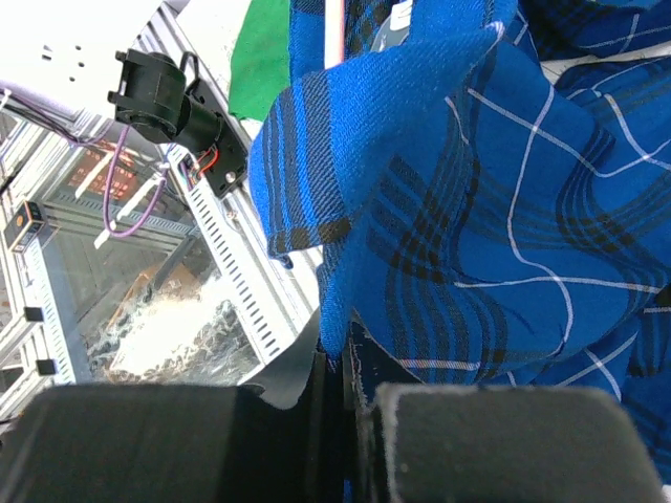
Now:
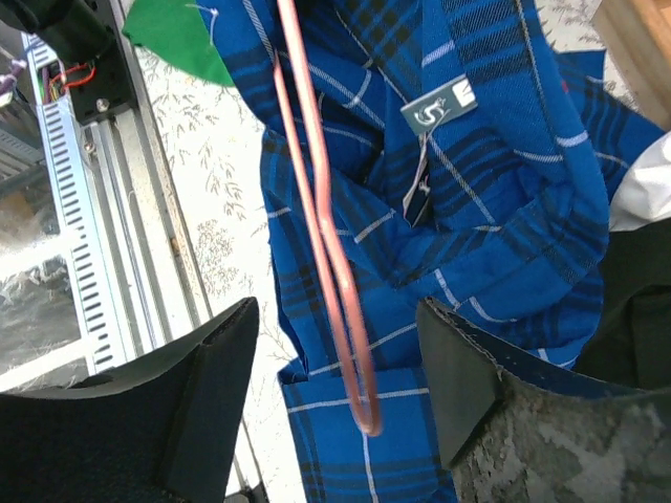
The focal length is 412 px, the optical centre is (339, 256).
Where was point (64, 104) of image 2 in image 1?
[203, 186]
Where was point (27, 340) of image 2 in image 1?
[231, 380]
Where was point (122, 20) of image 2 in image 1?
[225, 104]
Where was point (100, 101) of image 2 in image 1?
[228, 174]
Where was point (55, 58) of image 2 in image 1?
[186, 152]
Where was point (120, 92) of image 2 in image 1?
[240, 162]
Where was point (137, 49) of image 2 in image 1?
[243, 122]
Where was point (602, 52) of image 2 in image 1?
out of view
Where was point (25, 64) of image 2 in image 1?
[168, 165]
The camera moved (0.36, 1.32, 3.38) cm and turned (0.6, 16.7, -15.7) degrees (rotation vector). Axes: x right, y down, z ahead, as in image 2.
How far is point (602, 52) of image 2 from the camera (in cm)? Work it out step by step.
Same point in image 1: out of view, so can't triangulate
Depth: about 38.5 cm
